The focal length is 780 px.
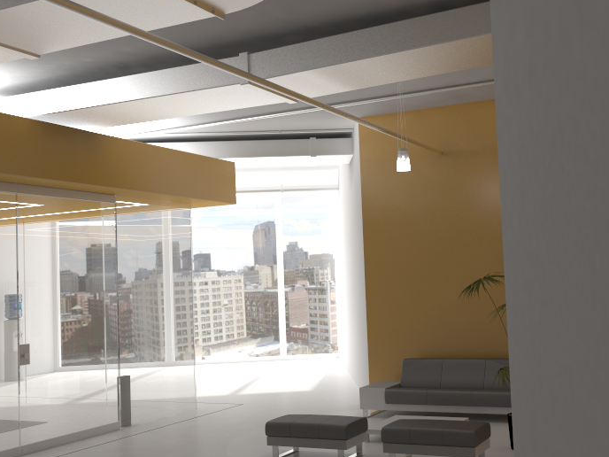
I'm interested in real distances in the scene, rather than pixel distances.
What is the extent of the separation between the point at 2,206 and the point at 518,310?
744 centimetres

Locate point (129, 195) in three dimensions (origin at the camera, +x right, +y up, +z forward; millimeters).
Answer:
(-2492, 474, 11433)

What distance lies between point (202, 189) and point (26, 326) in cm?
356

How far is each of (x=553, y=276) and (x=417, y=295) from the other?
847 cm

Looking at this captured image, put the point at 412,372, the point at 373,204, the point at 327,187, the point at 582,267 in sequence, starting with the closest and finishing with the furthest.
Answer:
the point at 582,267, the point at 412,372, the point at 373,204, the point at 327,187

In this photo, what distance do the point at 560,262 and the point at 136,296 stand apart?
358 inches

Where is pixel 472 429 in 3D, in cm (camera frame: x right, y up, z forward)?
(165, -198, 762)

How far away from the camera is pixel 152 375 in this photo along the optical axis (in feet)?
38.7

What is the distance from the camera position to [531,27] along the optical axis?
140 inches

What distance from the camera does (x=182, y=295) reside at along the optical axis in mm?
12530

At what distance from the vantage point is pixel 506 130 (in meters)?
4.03

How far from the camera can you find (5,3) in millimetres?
6188

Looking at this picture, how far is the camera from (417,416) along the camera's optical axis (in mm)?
10023

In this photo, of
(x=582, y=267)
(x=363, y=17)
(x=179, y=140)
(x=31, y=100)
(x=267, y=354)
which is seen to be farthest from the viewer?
(x=267, y=354)

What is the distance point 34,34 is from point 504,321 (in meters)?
7.35

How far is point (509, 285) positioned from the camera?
4078 millimetres

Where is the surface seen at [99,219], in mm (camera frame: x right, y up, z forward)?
(-2822, 128, 11067)

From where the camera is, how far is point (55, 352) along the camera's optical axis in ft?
33.5

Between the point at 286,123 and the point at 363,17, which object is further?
the point at 286,123

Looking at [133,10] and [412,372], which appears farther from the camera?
[412,372]

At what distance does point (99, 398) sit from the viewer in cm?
1083

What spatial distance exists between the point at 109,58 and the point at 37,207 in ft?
7.80

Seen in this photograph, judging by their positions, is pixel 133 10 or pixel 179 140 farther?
pixel 179 140
